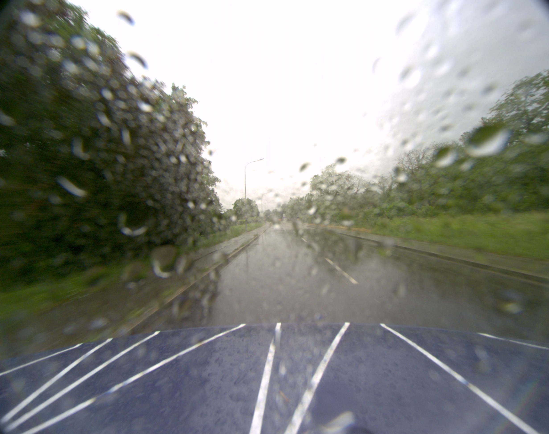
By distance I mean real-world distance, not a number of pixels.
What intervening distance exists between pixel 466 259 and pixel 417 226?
5508 millimetres

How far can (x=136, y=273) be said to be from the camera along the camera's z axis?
5.72 metres

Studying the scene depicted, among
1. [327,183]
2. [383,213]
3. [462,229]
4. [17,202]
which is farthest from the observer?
[327,183]

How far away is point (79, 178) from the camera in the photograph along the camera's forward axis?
18.9 ft

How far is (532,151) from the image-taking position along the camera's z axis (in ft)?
51.5

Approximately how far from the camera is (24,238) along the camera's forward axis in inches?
166

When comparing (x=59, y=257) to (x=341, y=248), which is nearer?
(x=59, y=257)

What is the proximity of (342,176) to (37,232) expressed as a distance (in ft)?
263

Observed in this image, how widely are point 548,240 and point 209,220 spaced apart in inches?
713

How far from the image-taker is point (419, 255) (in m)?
7.88

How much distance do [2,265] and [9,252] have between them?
0.54 m

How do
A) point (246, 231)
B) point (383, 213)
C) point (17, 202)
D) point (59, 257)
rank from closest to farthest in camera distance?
point (17, 202)
point (59, 257)
point (383, 213)
point (246, 231)

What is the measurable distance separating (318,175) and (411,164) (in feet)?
102

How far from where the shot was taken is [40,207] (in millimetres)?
4128

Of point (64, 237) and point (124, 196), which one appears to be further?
point (64, 237)

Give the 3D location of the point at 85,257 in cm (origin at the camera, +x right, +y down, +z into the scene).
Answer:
(-552, 120, 606)

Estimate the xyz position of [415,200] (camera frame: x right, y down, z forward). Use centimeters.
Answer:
(4158, -475, 5843)

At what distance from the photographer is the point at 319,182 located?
7293 centimetres

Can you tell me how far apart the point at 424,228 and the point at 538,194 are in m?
16.6

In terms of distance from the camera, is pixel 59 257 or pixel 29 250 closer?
pixel 29 250

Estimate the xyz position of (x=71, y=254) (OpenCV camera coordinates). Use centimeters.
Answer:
(-574, 107, 585)

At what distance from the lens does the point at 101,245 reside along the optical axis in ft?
20.3

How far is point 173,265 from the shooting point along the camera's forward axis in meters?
7.16
